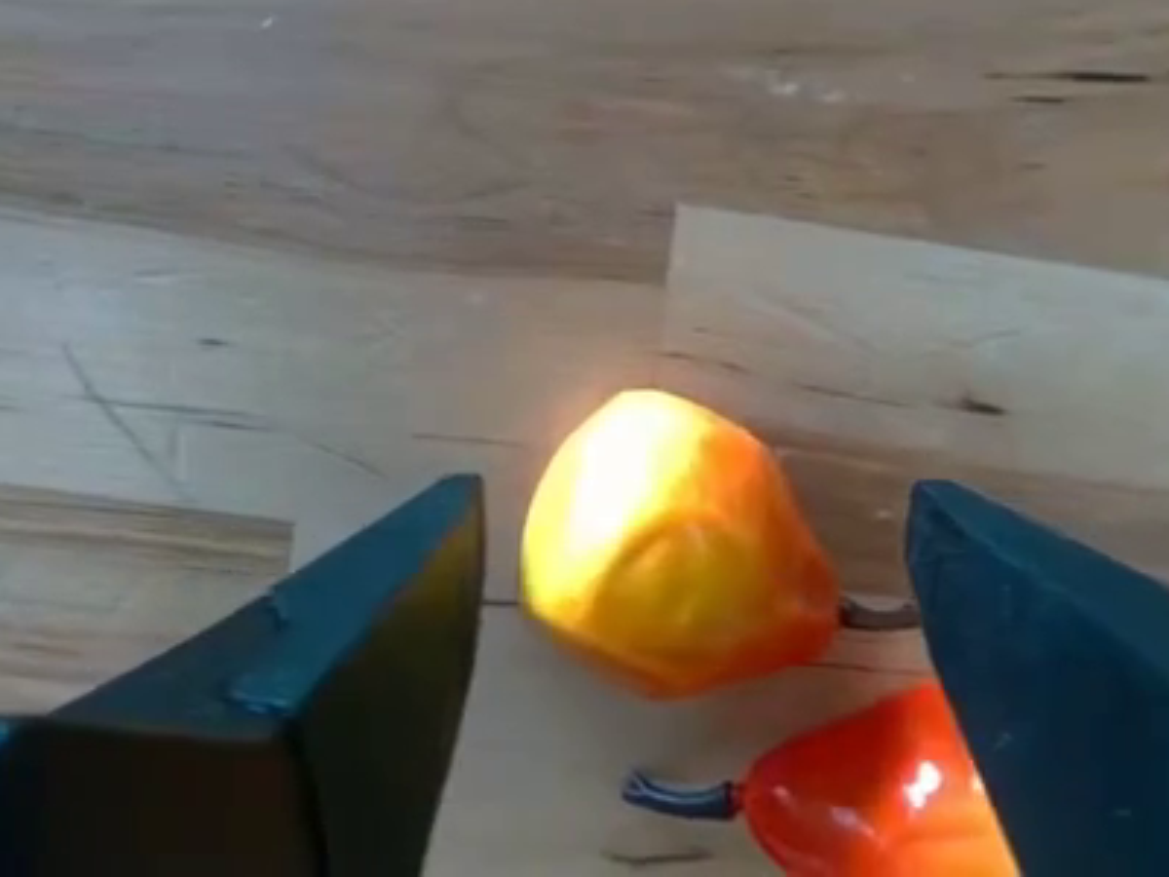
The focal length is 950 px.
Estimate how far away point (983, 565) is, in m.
0.084
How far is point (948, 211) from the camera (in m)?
0.112
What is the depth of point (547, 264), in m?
0.110
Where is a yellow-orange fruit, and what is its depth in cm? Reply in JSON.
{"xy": [673, 542], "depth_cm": 8.4}
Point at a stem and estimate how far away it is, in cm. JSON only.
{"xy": [679, 796], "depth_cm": 11.5}
